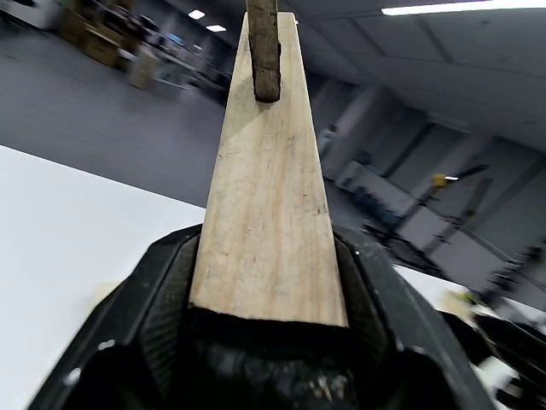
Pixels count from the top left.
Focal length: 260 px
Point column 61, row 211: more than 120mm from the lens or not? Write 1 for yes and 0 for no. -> 1
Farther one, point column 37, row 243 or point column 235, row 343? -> Point column 37, row 243
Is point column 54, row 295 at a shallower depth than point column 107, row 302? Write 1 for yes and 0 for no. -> 0
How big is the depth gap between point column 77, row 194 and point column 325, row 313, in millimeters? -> 256mm
